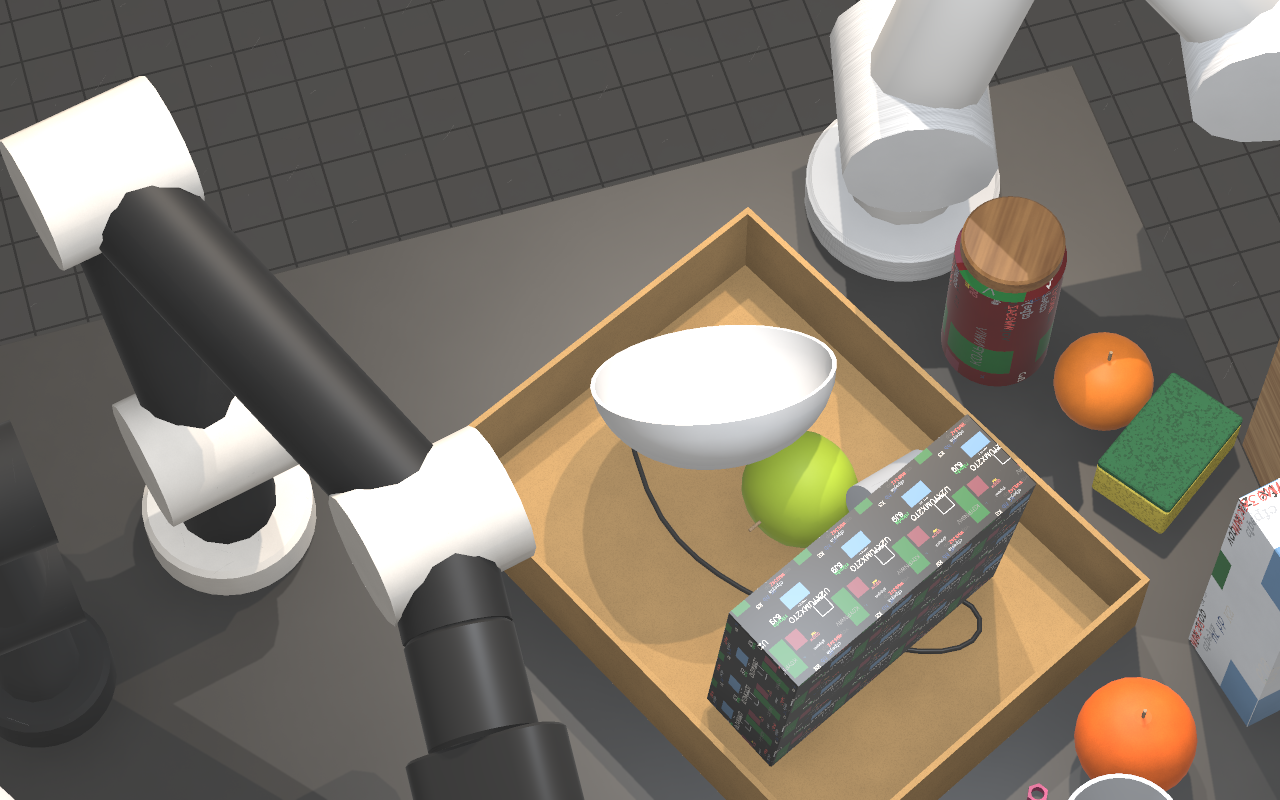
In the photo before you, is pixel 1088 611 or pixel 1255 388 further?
pixel 1255 388

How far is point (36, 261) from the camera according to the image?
336.2cm

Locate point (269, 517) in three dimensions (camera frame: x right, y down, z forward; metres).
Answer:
(-0.259, 0.082, 2.219)

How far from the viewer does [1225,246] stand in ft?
11.04

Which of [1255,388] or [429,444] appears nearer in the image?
[429,444]

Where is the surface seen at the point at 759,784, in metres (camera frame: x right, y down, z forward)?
(0.078, 0.252, 2.082)

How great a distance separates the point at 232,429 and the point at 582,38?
1.47 metres

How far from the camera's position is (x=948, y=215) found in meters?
2.33

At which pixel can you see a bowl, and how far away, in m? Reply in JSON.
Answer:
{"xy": [715, 392], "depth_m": 2.254}

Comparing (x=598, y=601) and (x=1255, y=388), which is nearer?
(x=598, y=601)

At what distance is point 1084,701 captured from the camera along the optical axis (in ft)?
7.18

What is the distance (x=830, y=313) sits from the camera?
2285 mm

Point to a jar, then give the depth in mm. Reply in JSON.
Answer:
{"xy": [1003, 291], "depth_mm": 2188}

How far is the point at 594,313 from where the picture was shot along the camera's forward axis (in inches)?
92.04

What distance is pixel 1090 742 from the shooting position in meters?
2.11

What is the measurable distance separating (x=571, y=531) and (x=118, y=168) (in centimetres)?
45.8

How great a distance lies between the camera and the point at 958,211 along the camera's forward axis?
233.7 centimetres

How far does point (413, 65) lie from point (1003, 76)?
2.117ft

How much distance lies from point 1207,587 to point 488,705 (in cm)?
52.0
